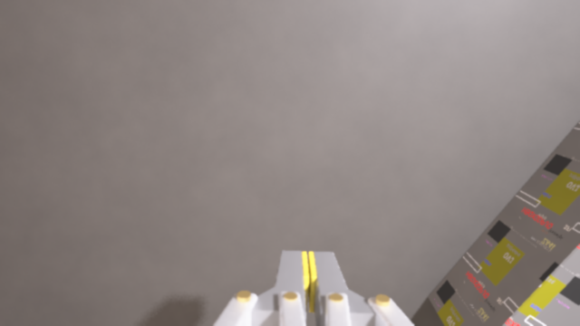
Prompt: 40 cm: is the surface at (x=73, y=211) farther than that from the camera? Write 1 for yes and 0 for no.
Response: 0

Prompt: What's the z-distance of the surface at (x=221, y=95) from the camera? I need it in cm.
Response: The depth is 24.5 cm.

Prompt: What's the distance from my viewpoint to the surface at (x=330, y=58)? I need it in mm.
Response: Close to 238 mm.

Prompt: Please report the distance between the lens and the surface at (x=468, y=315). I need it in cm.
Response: 23.8 cm or so.

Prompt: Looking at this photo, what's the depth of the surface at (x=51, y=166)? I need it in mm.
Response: Close to 258 mm.

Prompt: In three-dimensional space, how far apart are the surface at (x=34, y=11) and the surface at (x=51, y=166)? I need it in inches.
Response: It's about 4.0 in.

